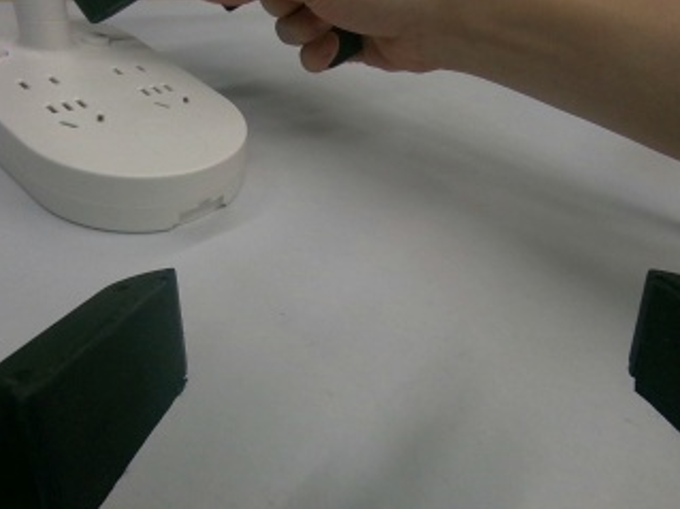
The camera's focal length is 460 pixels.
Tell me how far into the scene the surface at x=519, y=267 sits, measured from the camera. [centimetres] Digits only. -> 24.8
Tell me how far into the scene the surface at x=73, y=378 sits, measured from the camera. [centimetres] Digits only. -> 6.2
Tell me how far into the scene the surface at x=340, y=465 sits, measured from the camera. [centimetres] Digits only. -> 15.1
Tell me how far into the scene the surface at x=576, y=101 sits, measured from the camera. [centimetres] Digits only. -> 23.5
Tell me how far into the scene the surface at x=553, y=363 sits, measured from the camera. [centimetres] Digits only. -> 20.3
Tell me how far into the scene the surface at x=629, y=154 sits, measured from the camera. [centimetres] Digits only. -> 40.4
